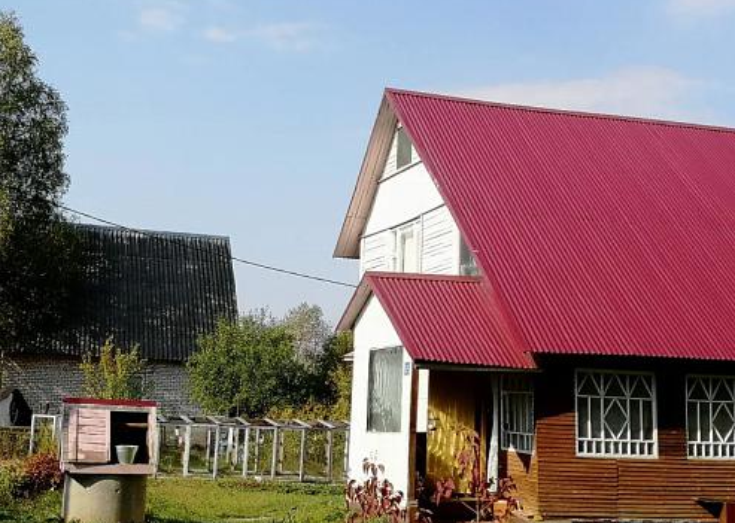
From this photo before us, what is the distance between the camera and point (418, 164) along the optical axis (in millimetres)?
21452

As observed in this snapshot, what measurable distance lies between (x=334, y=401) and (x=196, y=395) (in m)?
4.59

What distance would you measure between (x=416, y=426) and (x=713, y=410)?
4.82m

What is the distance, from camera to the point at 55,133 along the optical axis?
39.8 meters

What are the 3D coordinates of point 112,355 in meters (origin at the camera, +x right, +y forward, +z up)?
(-8.61, 39.29, -3.17)

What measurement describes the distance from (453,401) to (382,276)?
8.08 feet

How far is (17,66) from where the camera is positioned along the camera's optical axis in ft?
127

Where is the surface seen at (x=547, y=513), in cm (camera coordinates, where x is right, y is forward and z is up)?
(263, 1675, -367)

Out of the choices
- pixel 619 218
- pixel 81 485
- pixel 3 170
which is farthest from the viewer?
pixel 3 170

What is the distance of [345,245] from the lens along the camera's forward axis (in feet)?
83.9

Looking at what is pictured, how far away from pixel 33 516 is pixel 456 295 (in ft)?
23.8

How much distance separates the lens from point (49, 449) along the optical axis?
24579 millimetres

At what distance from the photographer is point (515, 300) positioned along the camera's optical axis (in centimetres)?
1767

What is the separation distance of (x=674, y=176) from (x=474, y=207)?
517 cm

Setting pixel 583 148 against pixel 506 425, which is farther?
pixel 583 148

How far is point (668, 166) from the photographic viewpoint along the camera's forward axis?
74.5ft

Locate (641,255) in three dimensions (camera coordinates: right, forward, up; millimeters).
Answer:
(4706, 19657, 102)

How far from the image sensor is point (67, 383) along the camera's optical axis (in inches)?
1550

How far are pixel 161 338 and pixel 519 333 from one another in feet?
85.0

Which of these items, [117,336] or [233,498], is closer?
[233,498]

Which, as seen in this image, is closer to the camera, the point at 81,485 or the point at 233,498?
the point at 81,485

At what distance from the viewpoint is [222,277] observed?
4423 centimetres

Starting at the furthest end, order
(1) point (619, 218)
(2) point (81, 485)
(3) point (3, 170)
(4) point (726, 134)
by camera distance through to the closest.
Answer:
(3) point (3, 170), (4) point (726, 134), (1) point (619, 218), (2) point (81, 485)
